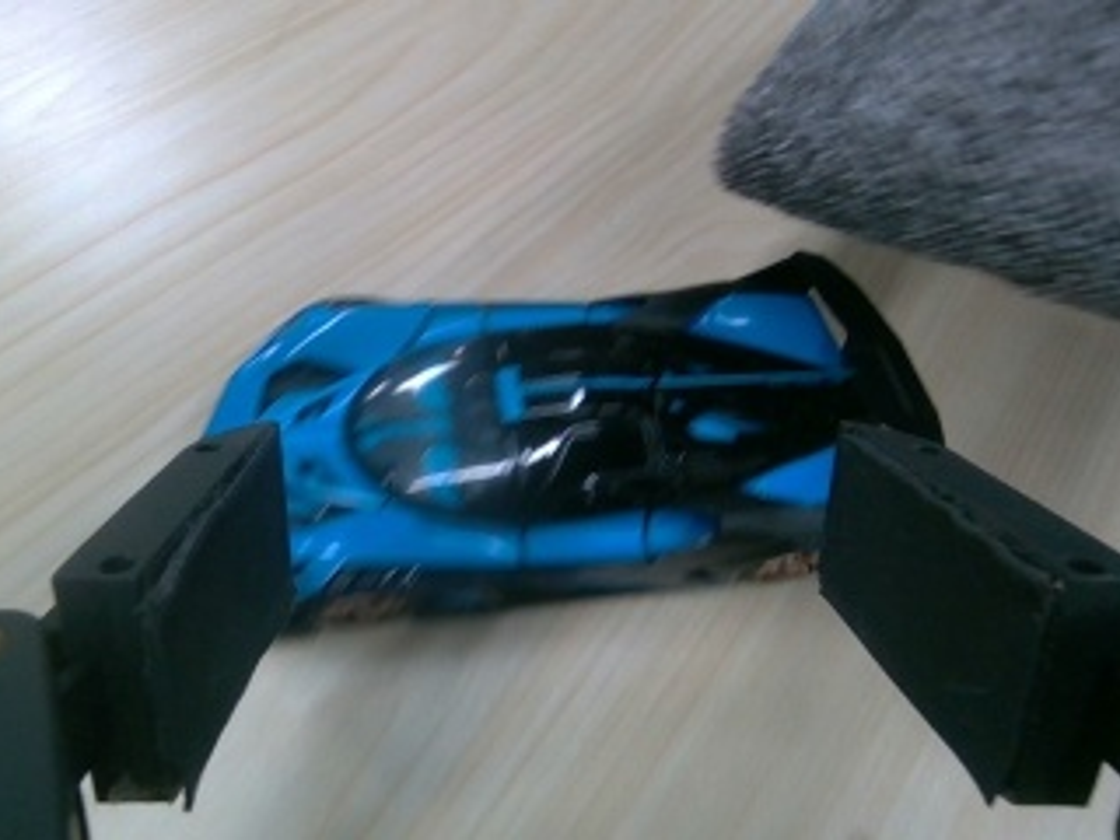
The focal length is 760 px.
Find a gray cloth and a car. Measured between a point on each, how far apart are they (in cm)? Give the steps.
Gray cloth: pixel (981, 131), depth ~ 13.0 cm
Car: pixel (547, 449), depth ~ 14.7 cm
Gap across the image ~ 9.2 cm
Depth gap = 14.7 - 13.0 = 1.7 cm
Total distance = sqrt(gap across the image**2 + depth gap**2) = sqrt(9.2**2 + 1.7**2) = 9.4 cm
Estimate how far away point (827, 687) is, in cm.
16.0
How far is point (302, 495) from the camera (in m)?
0.145
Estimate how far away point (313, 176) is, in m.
0.215
